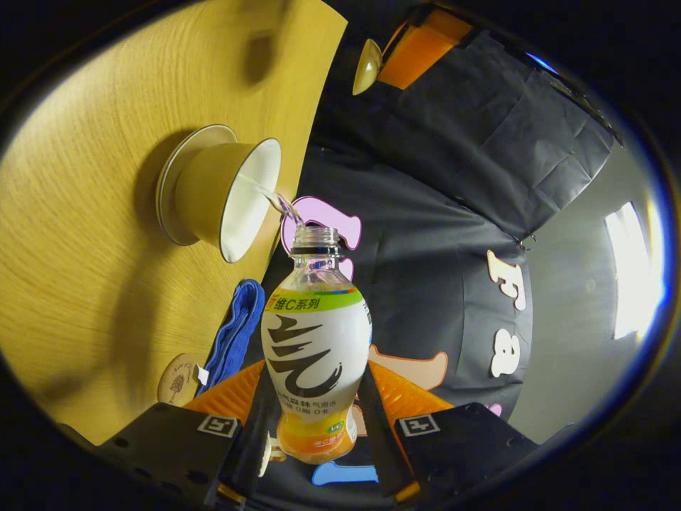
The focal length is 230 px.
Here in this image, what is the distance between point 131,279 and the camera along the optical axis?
0.356 feet

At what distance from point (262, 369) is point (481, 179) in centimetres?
127.3

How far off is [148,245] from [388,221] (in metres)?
0.907

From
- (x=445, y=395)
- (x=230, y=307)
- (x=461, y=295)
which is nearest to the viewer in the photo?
(x=230, y=307)

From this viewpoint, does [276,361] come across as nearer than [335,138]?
Yes

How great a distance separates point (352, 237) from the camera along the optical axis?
86.0 cm

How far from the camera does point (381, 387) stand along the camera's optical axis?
94 millimetres

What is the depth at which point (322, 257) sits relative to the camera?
112 millimetres

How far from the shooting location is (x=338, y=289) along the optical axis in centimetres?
10.4

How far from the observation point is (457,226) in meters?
1.037

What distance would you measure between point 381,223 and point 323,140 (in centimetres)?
54.4

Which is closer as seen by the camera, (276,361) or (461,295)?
(276,361)

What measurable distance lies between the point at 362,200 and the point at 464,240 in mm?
559

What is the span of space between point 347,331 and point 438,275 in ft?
2.820

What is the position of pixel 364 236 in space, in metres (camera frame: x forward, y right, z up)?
(0.881, 0.097, 0.084)

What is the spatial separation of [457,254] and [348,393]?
102.9cm

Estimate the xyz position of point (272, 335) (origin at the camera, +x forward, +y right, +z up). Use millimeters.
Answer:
(94, -31, -42)

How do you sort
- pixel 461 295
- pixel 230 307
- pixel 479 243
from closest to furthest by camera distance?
pixel 230 307
pixel 461 295
pixel 479 243

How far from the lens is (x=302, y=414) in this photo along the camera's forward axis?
9.2cm

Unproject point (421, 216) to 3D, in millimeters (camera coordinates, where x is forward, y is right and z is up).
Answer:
(990, 379, 203)

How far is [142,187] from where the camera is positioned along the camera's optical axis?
92mm

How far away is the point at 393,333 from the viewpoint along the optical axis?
670 mm

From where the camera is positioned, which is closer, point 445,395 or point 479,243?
point 445,395
